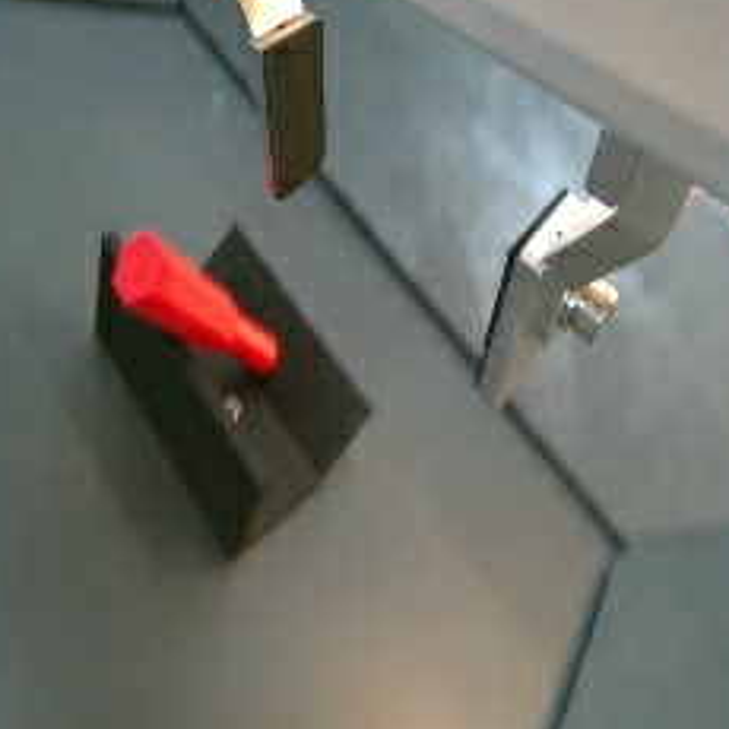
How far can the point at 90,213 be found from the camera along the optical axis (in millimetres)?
298

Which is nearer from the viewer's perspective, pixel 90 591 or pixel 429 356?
pixel 90 591

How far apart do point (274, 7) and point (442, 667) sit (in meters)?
0.22

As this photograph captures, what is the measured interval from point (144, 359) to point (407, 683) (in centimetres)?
16.7

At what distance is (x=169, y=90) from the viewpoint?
1.357 ft

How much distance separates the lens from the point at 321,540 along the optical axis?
0.823 ft

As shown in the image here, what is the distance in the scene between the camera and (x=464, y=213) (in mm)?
414

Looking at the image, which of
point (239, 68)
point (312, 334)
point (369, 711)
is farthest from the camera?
point (239, 68)

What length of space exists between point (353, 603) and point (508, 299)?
0.16 meters

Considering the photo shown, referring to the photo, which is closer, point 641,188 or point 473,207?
point 641,188

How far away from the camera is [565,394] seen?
375 millimetres

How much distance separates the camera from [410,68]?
44.4 cm

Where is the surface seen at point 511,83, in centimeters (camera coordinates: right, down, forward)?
(12.7, -18.2, 42.8)

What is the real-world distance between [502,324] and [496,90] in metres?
0.36

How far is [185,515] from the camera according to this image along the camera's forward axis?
0.23 meters

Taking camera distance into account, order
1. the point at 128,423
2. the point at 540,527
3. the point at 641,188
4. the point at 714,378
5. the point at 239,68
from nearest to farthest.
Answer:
the point at 641,188 → the point at 128,423 → the point at 540,527 → the point at 714,378 → the point at 239,68

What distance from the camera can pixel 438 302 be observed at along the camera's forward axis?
0.41 meters

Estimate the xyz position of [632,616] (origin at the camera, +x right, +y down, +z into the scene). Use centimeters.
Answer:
(15.8, 11.2, 29.4)

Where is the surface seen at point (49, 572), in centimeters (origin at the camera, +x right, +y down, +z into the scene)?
(-12.3, 6.1, 18.9)

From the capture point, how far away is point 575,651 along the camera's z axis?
286 mm

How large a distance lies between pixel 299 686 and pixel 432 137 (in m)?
0.34

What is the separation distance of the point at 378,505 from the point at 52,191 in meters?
0.24

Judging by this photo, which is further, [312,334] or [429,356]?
[429,356]
